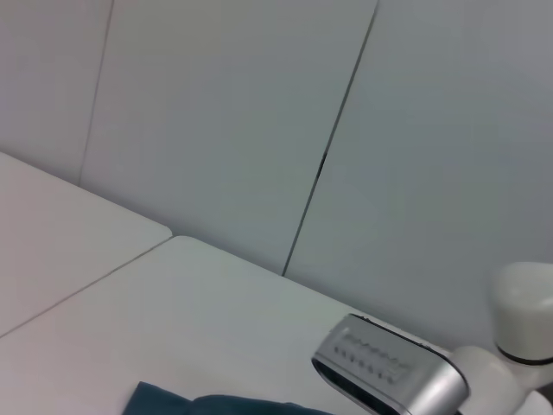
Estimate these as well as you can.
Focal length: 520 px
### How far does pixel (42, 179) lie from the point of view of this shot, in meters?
0.880

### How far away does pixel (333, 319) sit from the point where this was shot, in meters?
0.732

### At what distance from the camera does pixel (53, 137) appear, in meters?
0.898

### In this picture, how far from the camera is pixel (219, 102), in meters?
0.791

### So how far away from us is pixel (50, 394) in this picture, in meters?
0.466

